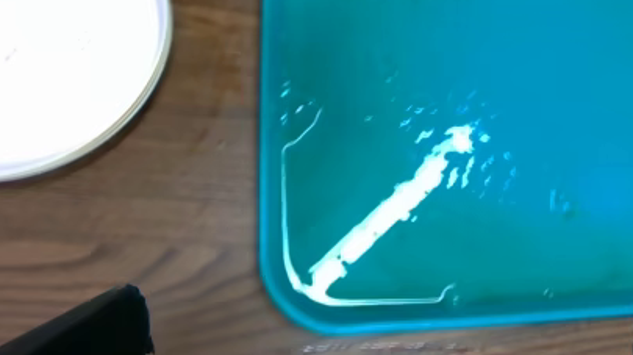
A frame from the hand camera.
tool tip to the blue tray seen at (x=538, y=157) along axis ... 24.2 cm.
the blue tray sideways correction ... Right by 10.2 cm.
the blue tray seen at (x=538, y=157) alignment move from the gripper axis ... Right by 10.2 cm, down by 9.9 cm.
